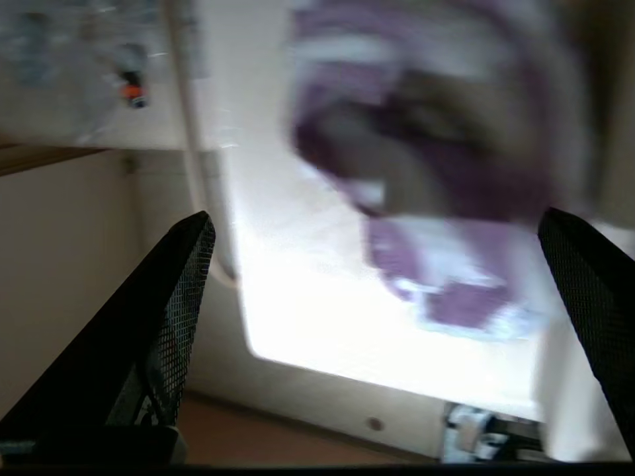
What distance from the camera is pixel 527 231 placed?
0.576ft

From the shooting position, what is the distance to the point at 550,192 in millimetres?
171

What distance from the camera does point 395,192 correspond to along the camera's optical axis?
188 mm

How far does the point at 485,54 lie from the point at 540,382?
7.85 inches

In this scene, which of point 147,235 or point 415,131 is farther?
point 147,235

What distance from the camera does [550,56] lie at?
0.522 ft

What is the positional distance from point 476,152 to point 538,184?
2.8cm

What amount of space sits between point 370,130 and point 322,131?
0.021 metres

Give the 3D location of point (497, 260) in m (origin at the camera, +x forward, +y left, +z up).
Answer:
(0.189, -0.081, -0.010)

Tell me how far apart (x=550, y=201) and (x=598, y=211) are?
0.078ft

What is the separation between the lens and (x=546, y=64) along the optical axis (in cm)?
15.9

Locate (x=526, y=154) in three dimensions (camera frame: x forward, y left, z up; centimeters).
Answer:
(16.7, -8.3, 3.3)

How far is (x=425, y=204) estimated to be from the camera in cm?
18.7

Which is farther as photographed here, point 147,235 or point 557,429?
point 147,235

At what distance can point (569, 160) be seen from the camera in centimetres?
17.1

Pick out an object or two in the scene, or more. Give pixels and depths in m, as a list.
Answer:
- towel [443,165]: 0.175 m

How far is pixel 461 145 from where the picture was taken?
0.170 m

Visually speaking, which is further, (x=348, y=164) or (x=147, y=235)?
(x=147, y=235)
